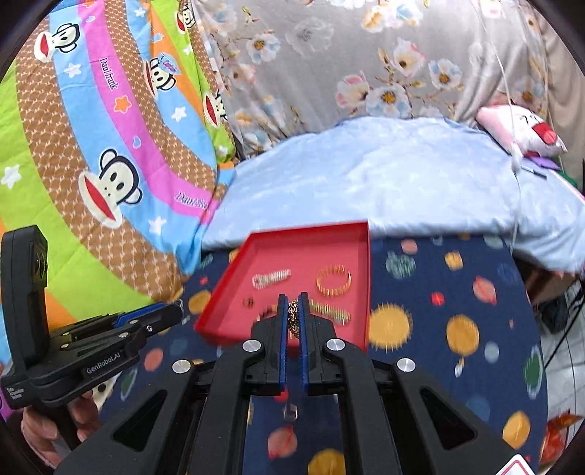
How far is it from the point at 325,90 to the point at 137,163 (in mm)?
865

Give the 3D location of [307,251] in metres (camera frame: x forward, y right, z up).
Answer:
(0.443, 0.026, -0.010)

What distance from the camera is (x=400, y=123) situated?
0.85m

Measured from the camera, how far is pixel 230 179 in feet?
2.65

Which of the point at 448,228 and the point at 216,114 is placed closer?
the point at 448,228

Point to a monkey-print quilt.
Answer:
(91, 128)

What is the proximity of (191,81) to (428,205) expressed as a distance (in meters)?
1.02

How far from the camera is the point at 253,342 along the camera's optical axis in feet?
0.26

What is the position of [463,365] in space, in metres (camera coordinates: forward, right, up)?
(0.185, 0.202, -0.142)

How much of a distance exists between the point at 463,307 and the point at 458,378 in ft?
0.35

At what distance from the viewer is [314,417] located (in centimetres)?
20.1

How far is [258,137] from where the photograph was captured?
3.742 feet

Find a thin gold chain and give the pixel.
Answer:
(293, 315)

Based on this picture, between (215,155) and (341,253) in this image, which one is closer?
(341,253)

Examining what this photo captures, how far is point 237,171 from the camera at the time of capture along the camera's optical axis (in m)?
0.91

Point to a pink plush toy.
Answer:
[519,128]

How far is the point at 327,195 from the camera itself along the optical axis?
21.08 inches

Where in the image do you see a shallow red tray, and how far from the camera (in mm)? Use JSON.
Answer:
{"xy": [361, 255], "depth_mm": 390}

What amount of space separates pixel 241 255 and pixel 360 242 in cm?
22.9

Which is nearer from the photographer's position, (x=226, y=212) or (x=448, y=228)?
(x=448, y=228)

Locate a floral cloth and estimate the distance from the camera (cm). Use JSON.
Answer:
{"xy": [365, 65], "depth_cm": 73.3}

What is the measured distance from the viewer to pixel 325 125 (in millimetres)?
1030
